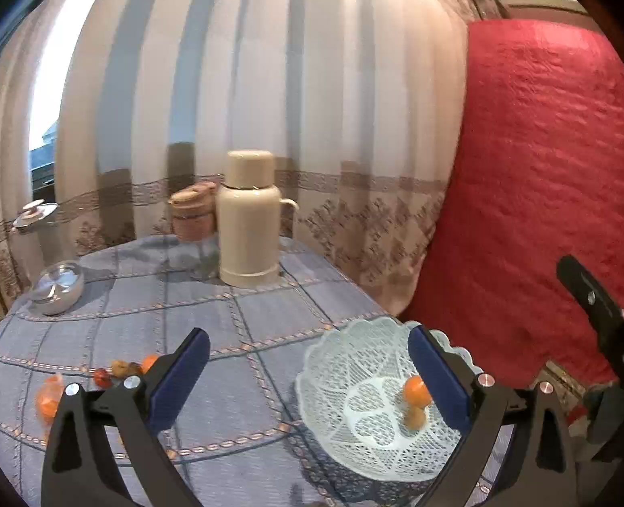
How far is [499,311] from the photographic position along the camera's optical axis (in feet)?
2.45

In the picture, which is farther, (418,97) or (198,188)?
(418,97)

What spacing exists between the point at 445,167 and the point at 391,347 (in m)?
0.95

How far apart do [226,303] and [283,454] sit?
0.876ft

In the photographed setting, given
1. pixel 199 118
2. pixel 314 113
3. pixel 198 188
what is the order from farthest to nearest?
pixel 314 113, pixel 199 118, pixel 198 188

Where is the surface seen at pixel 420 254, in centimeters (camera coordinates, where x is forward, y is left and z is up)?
(105.4, -49.3, -0.3)

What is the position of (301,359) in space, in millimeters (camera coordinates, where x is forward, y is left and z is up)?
(305, 14, -140)

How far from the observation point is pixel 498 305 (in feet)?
2.48

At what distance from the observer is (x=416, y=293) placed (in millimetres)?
1129

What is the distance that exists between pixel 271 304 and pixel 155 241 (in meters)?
0.32

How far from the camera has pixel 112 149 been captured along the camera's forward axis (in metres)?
0.42

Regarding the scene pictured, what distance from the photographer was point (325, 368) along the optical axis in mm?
261

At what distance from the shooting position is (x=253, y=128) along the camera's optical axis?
0.55 metres

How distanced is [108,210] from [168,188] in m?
0.18

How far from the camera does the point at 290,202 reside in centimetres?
44.8

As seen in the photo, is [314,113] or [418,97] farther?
[418,97]

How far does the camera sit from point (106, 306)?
1.072ft
